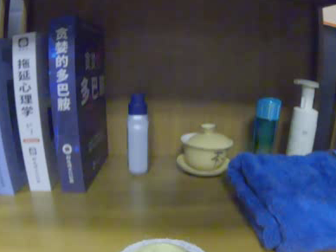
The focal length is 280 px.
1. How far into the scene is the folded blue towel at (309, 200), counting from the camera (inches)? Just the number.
9.9
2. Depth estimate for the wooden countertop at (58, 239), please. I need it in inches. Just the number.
10.1
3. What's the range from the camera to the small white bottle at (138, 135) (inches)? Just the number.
16.5
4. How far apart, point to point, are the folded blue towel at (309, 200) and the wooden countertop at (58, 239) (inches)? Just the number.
10.4
